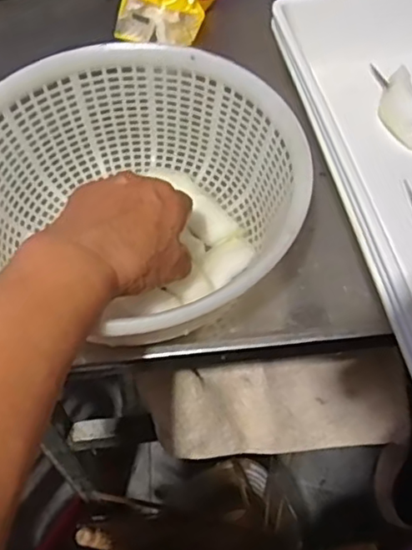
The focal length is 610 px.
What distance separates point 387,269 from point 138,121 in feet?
0.806

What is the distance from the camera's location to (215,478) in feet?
2.739

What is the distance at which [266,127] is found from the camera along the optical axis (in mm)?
441

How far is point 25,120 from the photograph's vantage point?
462mm

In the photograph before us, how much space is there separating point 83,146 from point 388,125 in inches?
10.14

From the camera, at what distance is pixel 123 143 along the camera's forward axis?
1.679ft

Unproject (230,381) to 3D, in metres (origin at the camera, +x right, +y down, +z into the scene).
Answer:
(0.025, 0.105, 0.598)

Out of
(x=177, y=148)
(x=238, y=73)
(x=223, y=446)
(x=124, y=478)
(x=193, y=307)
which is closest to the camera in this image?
(x=193, y=307)

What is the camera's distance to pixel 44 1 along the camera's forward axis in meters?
0.686

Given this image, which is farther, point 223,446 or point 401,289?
point 223,446

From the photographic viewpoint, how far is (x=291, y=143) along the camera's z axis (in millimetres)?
416

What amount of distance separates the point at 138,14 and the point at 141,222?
323mm

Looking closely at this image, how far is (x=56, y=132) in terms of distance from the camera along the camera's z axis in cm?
48.4

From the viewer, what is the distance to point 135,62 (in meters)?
0.469

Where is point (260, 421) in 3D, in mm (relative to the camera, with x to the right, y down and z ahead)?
(54, 144, 599)

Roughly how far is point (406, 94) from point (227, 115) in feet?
0.514

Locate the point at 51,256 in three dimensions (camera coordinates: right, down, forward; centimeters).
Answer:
(-7.9, -0.9, 31.1)

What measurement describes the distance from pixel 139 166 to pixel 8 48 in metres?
0.237

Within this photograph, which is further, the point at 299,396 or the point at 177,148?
the point at 299,396

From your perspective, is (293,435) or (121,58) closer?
(121,58)

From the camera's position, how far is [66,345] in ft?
0.944

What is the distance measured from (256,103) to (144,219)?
0.481 ft

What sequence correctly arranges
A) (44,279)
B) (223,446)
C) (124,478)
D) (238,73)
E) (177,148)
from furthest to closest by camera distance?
(124,478) → (223,446) → (177,148) → (238,73) → (44,279)
